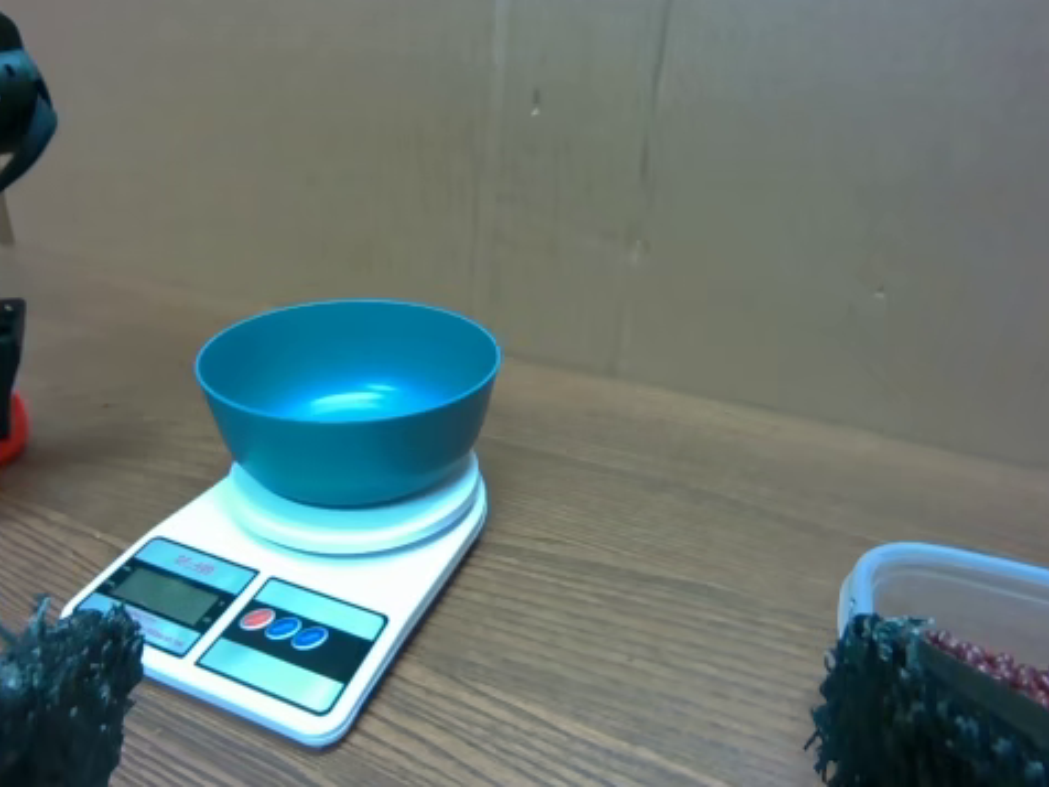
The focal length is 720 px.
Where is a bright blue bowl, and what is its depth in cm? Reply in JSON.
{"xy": [347, 380], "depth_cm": 47.8}
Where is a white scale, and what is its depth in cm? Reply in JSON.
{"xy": [278, 589], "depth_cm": 34.2}
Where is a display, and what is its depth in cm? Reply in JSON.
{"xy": [150, 589], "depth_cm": 34.2}
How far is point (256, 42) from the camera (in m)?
0.679
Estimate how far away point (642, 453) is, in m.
0.525
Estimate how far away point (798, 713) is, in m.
0.317
